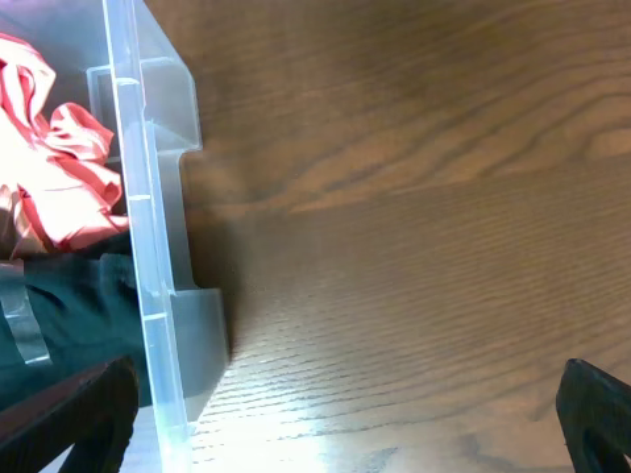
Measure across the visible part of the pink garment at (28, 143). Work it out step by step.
Physical size: about 12.6 cm
Endpoints: (28, 45), (28, 250)
Size in pixels = 250 - 45 = 205 px
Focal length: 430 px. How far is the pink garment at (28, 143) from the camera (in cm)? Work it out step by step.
Distance from the camera = focal length * physical size / size in pixels = 430 * 12.6 / 205 = 26.4 cm
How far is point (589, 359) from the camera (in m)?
0.307
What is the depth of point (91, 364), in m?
0.243
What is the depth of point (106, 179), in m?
0.277
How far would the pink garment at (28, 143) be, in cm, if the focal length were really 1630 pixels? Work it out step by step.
Distance from the camera = focal length * physical size / size in pixels = 1630 * 12.6 / 205 = 100.2 cm
